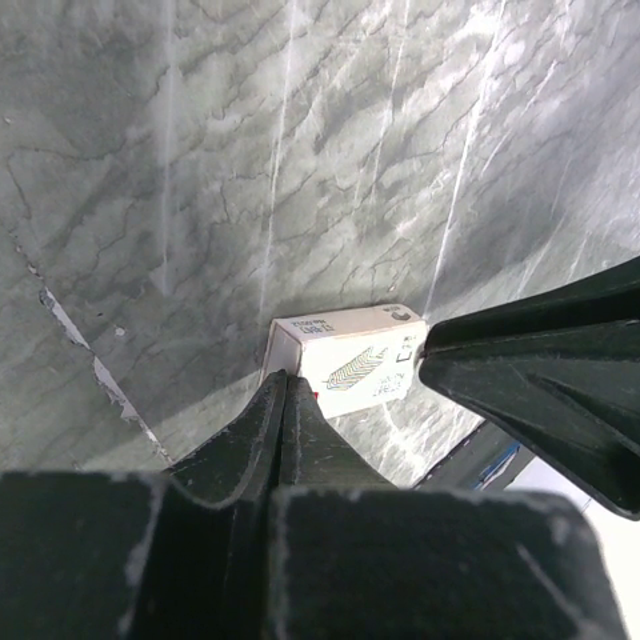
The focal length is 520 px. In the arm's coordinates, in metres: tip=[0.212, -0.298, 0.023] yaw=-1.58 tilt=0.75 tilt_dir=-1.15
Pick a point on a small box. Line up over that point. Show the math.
Small box: at (355, 354)
Spot straight below the gripper: (263, 363)
Offset right in the image: about 0.023 m
Offset up in the image: about 0.002 m
Image right, in the arm's axes = (cos(yaw), sin(yaw)) = (cos(-1.58), sin(-1.58)) = (-0.009, -1.000)
Image up, in the arm's axes = (-sin(yaw), cos(yaw)) = (1.000, -0.009)
Move = offset right * image right + offset up * image up = 0.023 * (-0.009, -1.000) + 0.002 * (1.000, -0.009) = (0.002, -0.023) m
Target = tip + move = (0.212, -0.298) + (0.002, -0.023) = (0.214, -0.321) m
Distance to move = sqrt(0.002^2 + (-0.023)^2) = 0.023 m
Already lined up (within 0.02 m)? 0.023 >= 0.02, so no
